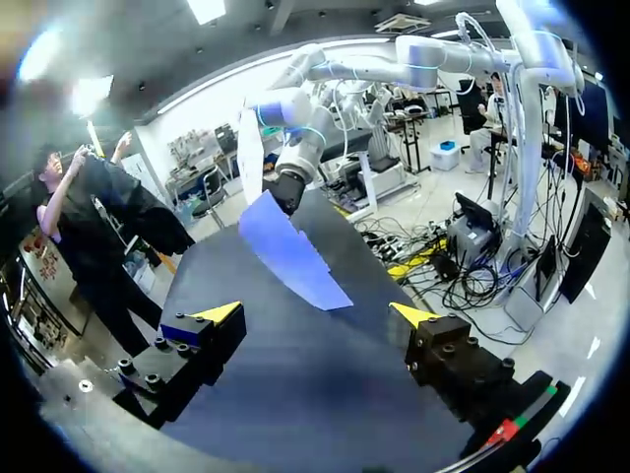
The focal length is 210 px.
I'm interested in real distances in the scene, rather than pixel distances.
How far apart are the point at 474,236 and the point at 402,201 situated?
3.608 feet

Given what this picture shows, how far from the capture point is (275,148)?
4.247m

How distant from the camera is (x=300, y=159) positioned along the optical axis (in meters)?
0.445

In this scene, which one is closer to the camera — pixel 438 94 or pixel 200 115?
pixel 200 115

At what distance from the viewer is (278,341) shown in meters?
0.356

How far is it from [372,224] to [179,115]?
483.6cm

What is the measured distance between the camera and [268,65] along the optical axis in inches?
140.41

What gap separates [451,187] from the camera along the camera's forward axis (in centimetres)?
184.1

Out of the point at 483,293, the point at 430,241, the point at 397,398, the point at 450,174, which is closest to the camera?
the point at 397,398

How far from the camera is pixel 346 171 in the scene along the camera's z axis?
2235mm

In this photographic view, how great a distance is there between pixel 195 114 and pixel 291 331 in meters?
5.155

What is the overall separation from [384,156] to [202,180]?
3848mm

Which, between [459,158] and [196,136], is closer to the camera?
[459,158]

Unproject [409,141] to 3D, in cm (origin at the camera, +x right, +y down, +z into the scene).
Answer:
(108.4, -104.7, 208.7)

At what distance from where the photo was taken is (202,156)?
4.122 metres

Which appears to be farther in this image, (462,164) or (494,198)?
(462,164)

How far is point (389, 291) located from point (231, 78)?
17.041 feet

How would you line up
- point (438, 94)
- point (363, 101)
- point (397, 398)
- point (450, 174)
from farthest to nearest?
point (438, 94)
point (450, 174)
point (363, 101)
point (397, 398)

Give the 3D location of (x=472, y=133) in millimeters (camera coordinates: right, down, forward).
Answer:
(1714, -1081, 1630)

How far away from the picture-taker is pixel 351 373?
267 mm

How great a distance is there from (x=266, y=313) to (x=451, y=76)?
6.984m

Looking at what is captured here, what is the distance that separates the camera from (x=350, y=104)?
131.3 centimetres

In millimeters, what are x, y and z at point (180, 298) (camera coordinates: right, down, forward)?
(-449, 220, 554)
